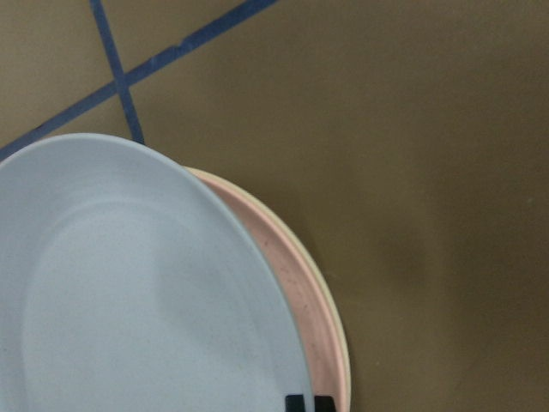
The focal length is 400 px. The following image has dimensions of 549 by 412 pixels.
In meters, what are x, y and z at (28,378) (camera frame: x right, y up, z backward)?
(-0.143, -0.101, -0.228)

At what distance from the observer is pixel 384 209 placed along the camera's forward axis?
0.204 metres

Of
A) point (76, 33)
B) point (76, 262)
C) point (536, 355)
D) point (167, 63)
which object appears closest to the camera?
point (536, 355)

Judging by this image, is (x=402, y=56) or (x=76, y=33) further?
(x=76, y=33)

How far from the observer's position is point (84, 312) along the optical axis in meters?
0.215

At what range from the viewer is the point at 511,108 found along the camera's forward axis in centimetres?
17.9

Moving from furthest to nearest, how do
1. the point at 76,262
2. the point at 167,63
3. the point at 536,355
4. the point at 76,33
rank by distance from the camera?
the point at 76,33, the point at 167,63, the point at 76,262, the point at 536,355

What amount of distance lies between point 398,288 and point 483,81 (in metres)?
0.107

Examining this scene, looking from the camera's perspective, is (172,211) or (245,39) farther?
(245,39)

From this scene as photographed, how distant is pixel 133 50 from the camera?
261 millimetres

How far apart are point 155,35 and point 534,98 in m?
0.215

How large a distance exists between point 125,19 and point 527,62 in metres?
0.235

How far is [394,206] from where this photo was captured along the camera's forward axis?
7.96 inches

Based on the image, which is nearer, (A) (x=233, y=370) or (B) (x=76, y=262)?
(A) (x=233, y=370)

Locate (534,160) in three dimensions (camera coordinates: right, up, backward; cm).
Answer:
(11.6, 2.0, -17.7)

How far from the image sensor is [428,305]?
199 mm

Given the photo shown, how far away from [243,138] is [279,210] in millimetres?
48

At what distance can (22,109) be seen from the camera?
12.21 inches

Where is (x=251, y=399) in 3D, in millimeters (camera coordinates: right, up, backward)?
(-11, -91, -184)

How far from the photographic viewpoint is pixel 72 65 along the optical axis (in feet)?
0.933

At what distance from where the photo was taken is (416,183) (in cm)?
19.8

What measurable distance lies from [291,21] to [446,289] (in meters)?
0.162

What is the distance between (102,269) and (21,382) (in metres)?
0.090
